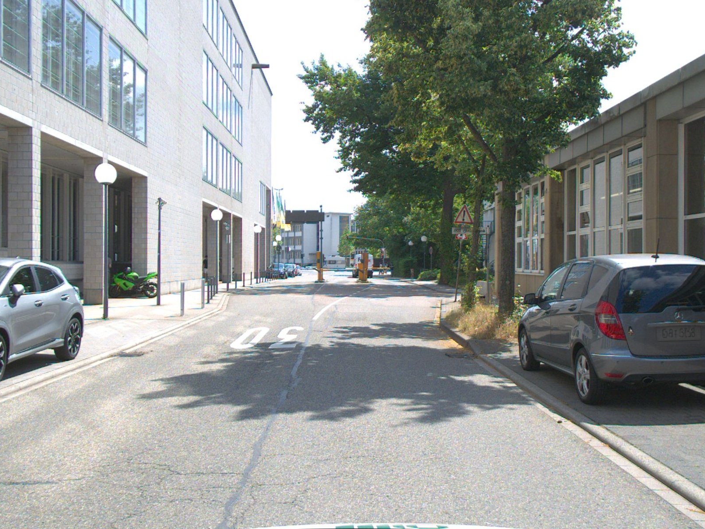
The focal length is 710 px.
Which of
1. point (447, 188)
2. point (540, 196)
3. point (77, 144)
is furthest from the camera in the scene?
point (447, 188)

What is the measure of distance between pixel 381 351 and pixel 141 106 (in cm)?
2043

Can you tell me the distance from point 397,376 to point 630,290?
3391mm

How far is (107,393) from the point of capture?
8.68 metres

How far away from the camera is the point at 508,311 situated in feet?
47.8

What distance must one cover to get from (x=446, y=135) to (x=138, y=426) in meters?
14.0

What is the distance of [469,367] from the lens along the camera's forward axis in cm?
1084

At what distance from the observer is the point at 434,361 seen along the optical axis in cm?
1152

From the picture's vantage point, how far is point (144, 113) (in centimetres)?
2926

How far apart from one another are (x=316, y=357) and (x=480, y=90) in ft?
16.0

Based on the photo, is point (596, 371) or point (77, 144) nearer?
point (596, 371)

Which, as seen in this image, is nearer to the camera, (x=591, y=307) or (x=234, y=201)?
(x=591, y=307)

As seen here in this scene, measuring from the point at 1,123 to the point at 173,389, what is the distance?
12.4m

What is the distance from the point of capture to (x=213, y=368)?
1053 centimetres

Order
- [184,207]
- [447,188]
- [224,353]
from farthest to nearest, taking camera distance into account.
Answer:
[447,188] > [184,207] > [224,353]

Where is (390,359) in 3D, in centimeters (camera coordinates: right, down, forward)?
(63, 148, 1168)

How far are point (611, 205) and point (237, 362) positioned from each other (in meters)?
15.3

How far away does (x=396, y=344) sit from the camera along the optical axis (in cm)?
1386

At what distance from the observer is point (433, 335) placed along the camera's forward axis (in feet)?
51.2

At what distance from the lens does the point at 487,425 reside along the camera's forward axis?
6.92 metres

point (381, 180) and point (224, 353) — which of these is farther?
point (381, 180)

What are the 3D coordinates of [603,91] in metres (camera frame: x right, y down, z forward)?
(4.68, -3.07, 13.20)

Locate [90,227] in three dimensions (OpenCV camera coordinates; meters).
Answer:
(-8.80, -1.19, 23.91)
